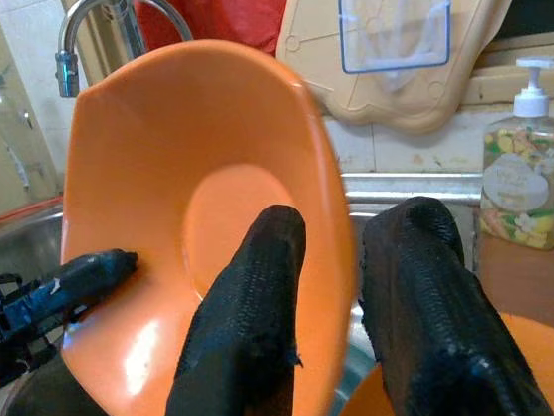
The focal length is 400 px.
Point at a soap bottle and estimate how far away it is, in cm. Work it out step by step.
Position in the image: (528, 146)
Endpoints: (518, 243), (541, 57)
Span in the image = √((541 − 518)² + (243 − 57)²) = 187 px
Physical span ≈ 18.1 cm
Depth = focal length × physical span / span in the image = 400 × 18.1 / 187 = 38.7 cm
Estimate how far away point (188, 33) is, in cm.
57.1
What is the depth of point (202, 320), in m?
0.07
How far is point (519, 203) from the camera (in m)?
0.39
